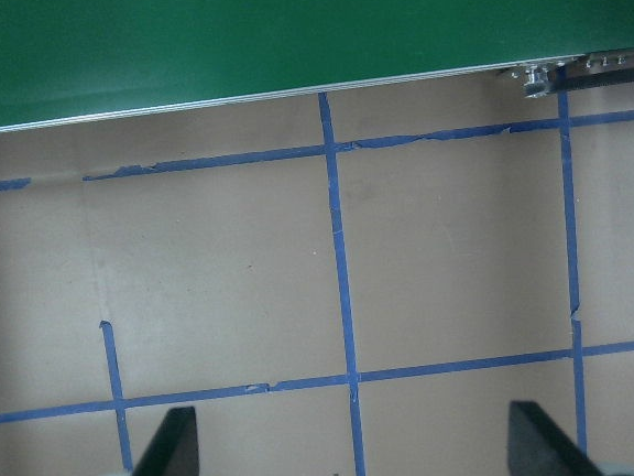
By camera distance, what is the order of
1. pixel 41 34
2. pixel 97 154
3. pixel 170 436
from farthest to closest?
pixel 97 154 > pixel 41 34 > pixel 170 436

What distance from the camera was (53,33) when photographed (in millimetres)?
426

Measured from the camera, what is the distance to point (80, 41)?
0.43 m

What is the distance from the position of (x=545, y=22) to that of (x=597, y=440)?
428mm

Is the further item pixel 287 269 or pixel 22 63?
pixel 287 269

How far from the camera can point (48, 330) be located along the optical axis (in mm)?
523

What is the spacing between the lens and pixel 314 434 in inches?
21.32

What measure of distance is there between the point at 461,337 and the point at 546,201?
6.46 inches

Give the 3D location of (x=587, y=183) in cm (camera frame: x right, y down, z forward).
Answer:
(27.4, -5.5, 52.1)

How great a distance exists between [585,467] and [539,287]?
1.485ft

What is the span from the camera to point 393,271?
20.70 inches

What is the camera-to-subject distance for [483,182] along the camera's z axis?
20.42 inches

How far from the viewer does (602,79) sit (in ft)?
1.49

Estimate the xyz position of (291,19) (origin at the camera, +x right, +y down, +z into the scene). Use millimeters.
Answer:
(-22, -185, 429)

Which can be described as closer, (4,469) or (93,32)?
(93,32)

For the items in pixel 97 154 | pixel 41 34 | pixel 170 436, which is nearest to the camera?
pixel 170 436

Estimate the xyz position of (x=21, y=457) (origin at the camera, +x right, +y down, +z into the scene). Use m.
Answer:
(-0.311, 0.232, 0.536)

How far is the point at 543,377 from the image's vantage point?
54.1 centimetres

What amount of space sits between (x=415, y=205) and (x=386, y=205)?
0.03m

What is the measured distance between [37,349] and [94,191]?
0.17 metres

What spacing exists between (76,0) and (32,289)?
283 millimetres

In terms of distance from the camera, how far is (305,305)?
52.7 centimetres
